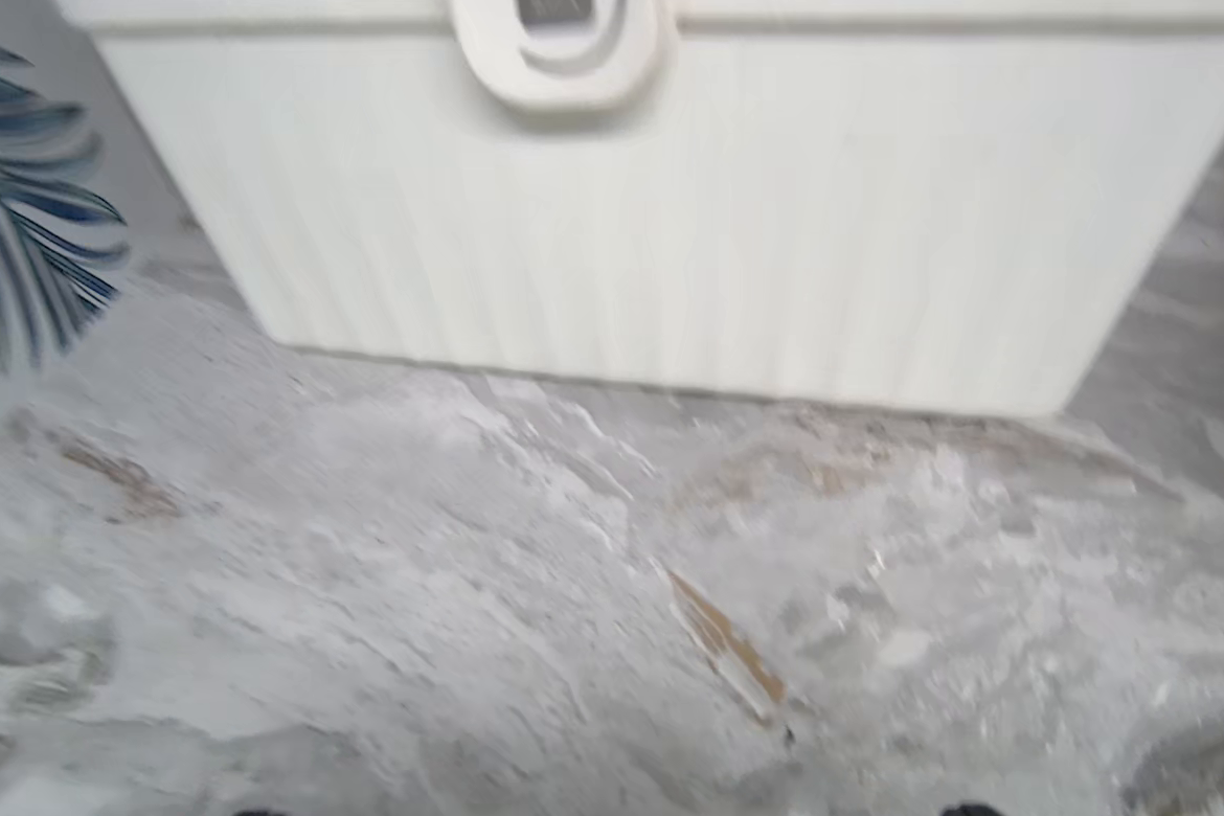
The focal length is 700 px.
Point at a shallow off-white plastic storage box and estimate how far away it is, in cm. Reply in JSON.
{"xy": [876, 203], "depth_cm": 18.6}
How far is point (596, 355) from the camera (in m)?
0.25
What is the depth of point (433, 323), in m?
0.26
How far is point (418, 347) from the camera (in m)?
0.27
